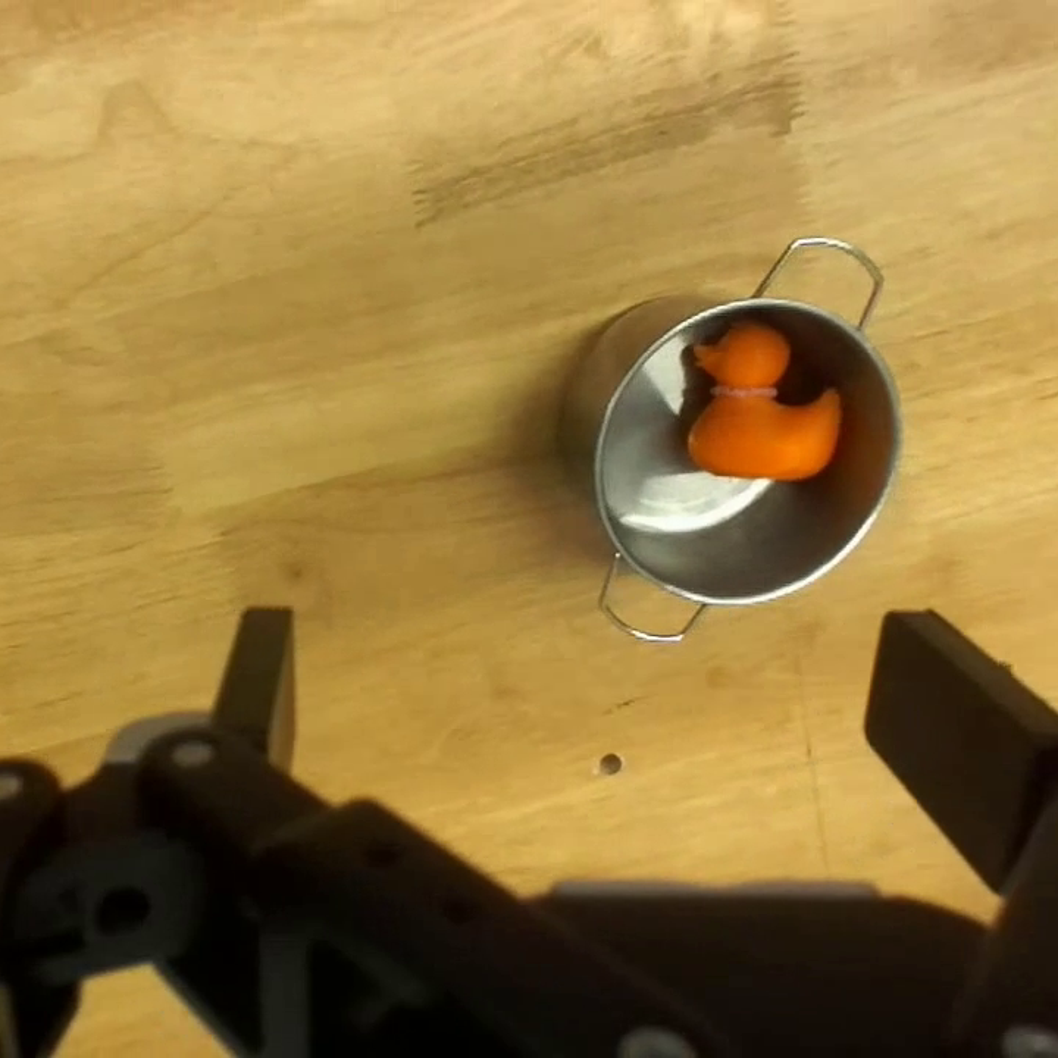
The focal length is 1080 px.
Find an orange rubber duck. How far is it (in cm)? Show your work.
Pixel: (758, 438)
Opposite edges: (761, 478), (771, 327)
Size in the image = √((771 - 761)² + (478 - 327)²) = 151 px
Actual size ≈ 5.0 cm
Depth = focal length · actual size / size in the image = 1080 · 5.0 / 151 = 35.8 cm
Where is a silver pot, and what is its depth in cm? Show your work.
Pixel: (732, 541)
Opposite edges: (595, 499), (891, 377)
Size in the image = √((891 - 595)² + (499 - 377)²) = 320 px
Actual size ≈ 10.8 cm
Depth = focal length · actual size / size in the image = 1080 · 10.8 / 320 = 36.5 cm
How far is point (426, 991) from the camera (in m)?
0.08
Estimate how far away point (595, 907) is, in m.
0.09
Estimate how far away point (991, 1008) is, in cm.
7.2
